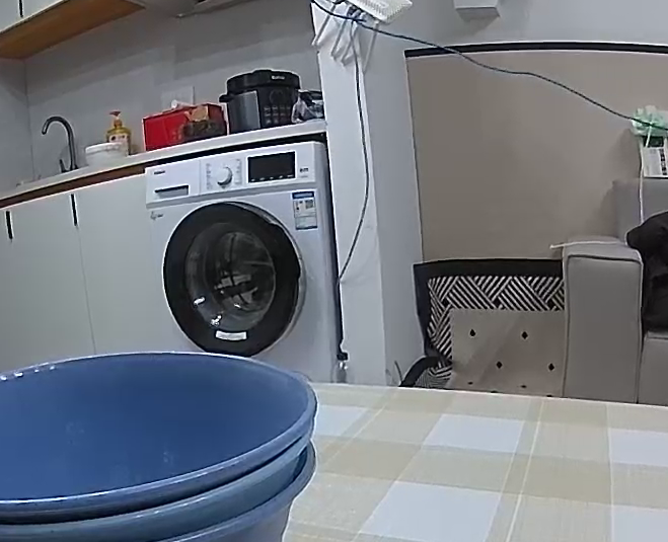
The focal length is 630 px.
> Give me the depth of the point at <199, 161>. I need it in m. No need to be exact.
approximately 2.1 m
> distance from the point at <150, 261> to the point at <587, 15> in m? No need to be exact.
approximately 1.9 m
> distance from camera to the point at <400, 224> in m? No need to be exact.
approximately 2.2 m
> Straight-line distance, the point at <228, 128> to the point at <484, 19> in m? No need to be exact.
approximately 1.1 m
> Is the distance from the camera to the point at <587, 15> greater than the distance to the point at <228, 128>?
no
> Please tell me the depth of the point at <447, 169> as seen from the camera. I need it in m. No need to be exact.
approximately 2.4 m
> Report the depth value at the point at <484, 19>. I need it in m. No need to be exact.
approximately 2.3 m
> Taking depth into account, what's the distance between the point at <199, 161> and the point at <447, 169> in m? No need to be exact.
approximately 0.9 m
